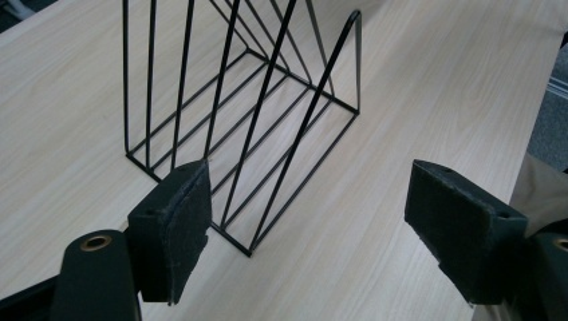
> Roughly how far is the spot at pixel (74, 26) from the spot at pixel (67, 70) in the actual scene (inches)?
3.1 inches
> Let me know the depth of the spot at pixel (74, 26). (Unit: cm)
37.8 centimeters
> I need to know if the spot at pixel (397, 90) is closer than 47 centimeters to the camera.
yes
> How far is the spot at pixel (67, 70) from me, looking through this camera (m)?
0.344 meters
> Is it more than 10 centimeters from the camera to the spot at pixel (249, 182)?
yes
